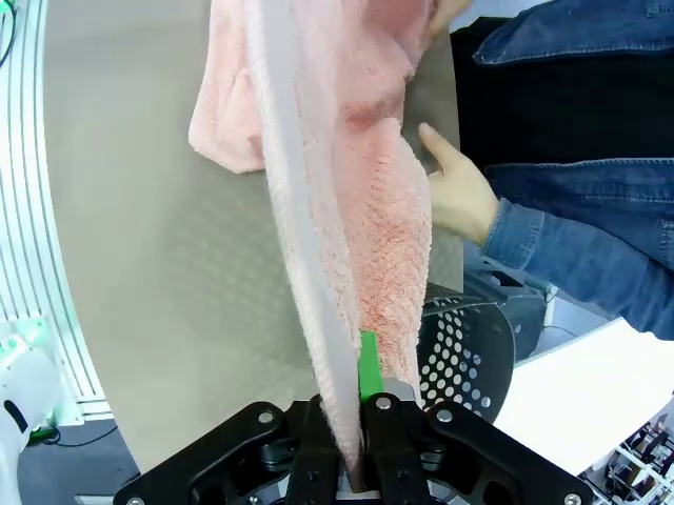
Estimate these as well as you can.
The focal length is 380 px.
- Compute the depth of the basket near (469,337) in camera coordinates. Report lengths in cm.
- roughly 49.5 centimetres
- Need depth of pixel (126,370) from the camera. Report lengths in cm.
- roughly 48.4 centimetres
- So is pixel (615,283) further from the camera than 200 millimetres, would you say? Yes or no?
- yes
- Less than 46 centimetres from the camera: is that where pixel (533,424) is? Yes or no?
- no
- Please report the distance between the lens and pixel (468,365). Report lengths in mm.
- roughly 500 millimetres
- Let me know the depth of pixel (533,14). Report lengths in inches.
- roughly 13.7 inches
